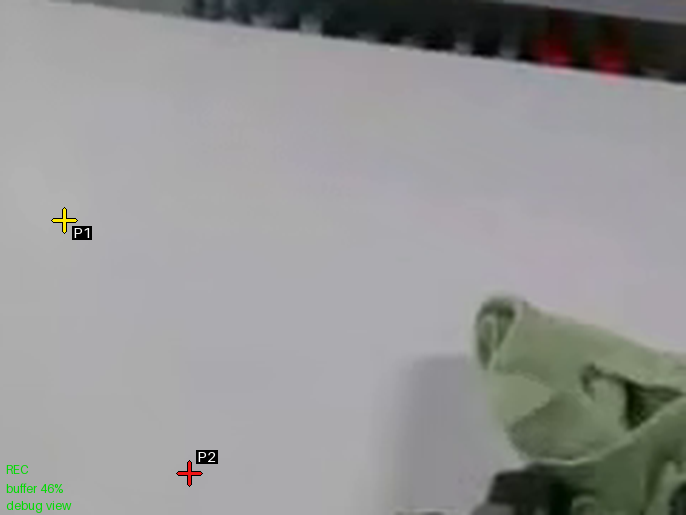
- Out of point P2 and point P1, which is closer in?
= point P2
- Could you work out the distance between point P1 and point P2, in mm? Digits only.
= 155
